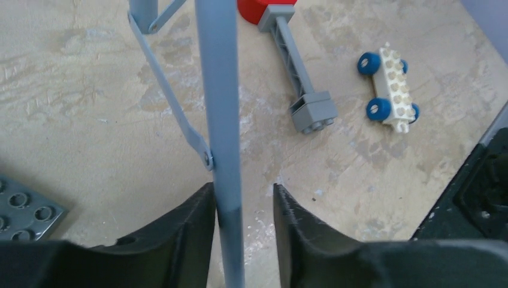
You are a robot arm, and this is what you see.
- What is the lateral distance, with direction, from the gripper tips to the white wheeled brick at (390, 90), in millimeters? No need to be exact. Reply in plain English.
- To line the gripper up with the white wheeled brick at (390, 90), it needs to move 167 millimetres to the right.
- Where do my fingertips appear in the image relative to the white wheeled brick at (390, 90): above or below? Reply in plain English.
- The fingertips appear below the white wheeled brick at (390, 90) in the image.
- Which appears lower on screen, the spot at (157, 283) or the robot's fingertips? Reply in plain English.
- In the camera image, the spot at (157, 283) appears lower than the robot's fingertips.
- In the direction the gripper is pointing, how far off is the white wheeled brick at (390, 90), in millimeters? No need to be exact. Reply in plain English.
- Along where the gripper points, the separation between its tips and the white wheeled brick at (390, 90) is 172 millimetres.
